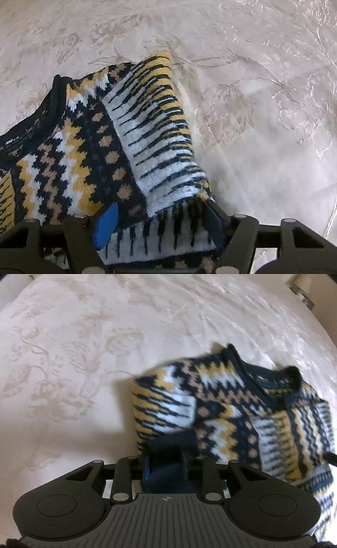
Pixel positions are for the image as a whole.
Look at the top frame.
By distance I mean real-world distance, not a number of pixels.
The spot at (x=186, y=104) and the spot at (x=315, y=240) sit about 143 millimeters from each other.
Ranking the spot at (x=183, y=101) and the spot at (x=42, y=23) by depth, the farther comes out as the spot at (x=42, y=23).
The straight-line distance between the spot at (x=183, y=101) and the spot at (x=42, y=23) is 429 millimeters.
